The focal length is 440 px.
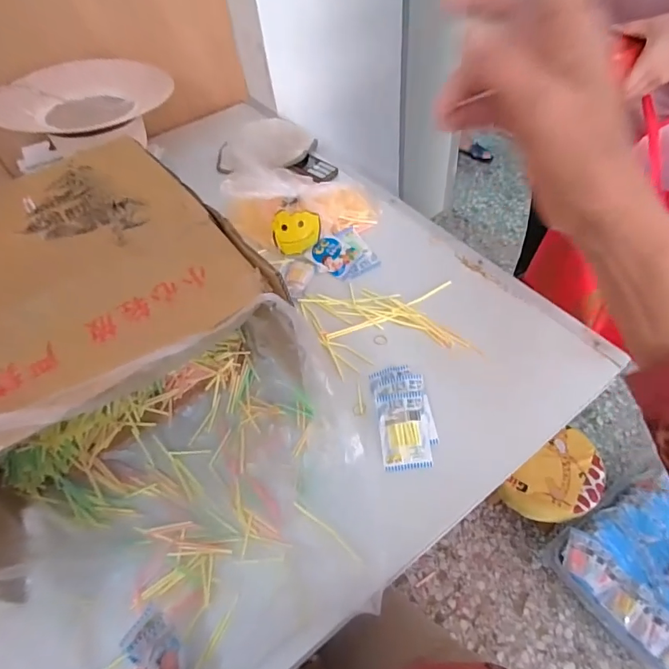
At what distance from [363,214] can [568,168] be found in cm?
66.6

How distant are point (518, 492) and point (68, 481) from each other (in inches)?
35.40

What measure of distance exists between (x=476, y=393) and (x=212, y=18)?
1.090 metres

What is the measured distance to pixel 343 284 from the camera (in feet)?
2.568

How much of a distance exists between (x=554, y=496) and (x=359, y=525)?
27.12 inches

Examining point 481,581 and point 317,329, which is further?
point 481,581

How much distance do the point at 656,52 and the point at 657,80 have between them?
3.4 cm

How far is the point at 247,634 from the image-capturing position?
1.547 feet

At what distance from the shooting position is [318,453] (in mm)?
586

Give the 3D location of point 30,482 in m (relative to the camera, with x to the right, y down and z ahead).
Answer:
(-0.390, 0.193, 0.578)

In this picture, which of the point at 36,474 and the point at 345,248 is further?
the point at 345,248

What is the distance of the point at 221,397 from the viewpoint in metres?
0.655

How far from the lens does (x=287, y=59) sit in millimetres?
1126

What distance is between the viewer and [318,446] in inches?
23.25

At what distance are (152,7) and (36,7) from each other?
0.233 metres

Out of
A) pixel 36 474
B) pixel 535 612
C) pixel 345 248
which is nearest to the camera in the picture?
pixel 36 474

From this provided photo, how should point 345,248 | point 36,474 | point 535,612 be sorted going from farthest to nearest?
1. point 535,612
2. point 345,248
3. point 36,474

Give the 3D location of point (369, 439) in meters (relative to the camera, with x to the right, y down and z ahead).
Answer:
(0.049, 0.145, 0.590)

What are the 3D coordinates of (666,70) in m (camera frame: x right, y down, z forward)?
(0.456, -0.361, 0.604)

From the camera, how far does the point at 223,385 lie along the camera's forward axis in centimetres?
66.1

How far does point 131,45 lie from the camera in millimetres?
1125

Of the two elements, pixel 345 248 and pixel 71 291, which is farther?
pixel 345 248

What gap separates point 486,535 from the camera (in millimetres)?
1096
